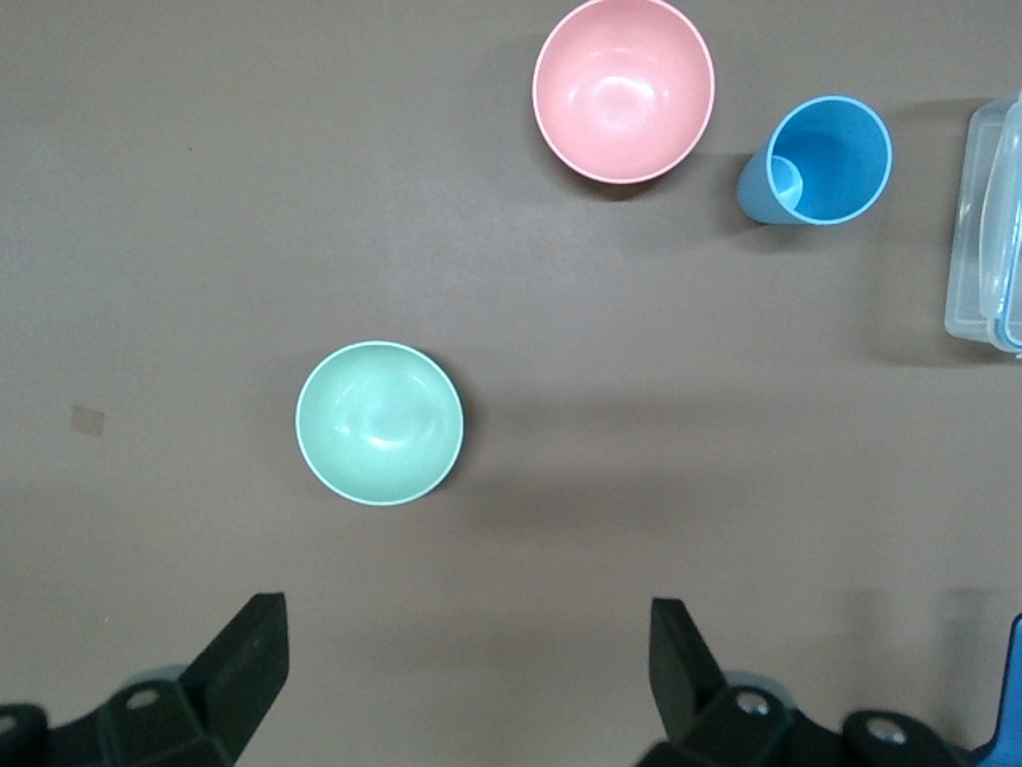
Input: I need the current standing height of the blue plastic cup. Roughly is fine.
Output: 10 centimetres.
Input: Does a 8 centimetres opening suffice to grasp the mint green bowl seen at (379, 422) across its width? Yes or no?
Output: No.
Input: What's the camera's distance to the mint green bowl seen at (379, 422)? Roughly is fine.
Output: 54 centimetres.
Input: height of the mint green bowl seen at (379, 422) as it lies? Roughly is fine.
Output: 4 centimetres.
